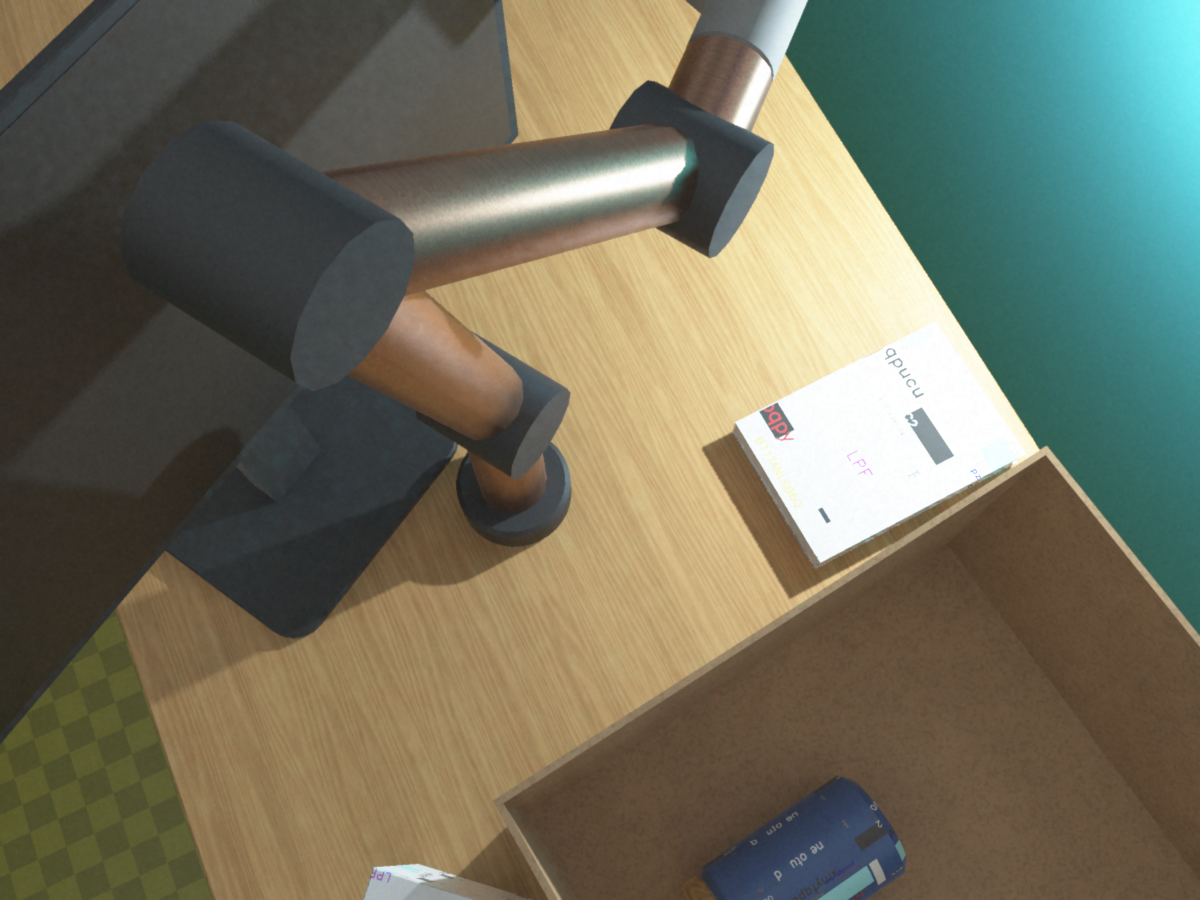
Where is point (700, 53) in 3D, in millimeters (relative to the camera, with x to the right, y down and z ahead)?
(55, -217, 619)

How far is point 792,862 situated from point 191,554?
514mm

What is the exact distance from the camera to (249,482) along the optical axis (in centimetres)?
92.2

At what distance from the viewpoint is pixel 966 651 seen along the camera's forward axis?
880mm

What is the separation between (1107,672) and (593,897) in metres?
0.397

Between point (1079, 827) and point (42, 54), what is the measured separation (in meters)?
0.821

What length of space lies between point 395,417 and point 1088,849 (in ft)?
2.060

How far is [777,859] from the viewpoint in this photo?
29.96 inches

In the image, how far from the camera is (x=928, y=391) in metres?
0.931

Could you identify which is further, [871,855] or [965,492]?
[965,492]

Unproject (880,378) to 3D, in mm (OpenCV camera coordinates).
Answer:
(232, -59, 935)

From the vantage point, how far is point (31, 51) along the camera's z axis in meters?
1.077

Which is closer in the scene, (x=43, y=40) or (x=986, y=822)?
(x=986, y=822)

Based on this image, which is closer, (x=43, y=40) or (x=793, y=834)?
(x=793, y=834)

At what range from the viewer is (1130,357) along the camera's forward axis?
119.0cm

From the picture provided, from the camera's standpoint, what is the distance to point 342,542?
2.969ft

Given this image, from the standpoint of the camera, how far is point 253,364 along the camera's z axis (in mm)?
739

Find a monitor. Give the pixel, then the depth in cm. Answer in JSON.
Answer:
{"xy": [159, 381], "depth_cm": 65.8}
